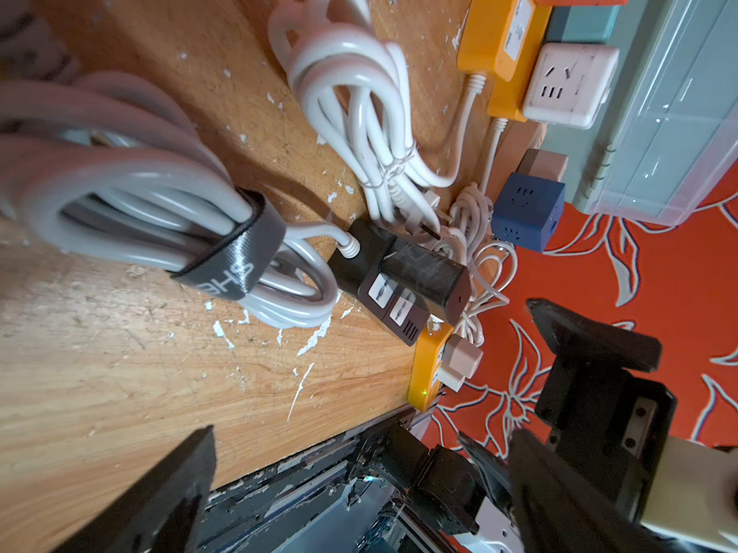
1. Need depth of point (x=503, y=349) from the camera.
Maybe 711 mm.
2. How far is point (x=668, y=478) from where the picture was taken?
It's 192 mm away.
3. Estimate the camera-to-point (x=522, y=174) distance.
The camera is 359 mm from point (x=522, y=174).
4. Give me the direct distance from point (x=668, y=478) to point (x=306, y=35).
285 mm
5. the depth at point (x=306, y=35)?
The camera is 96 mm from point (x=306, y=35).
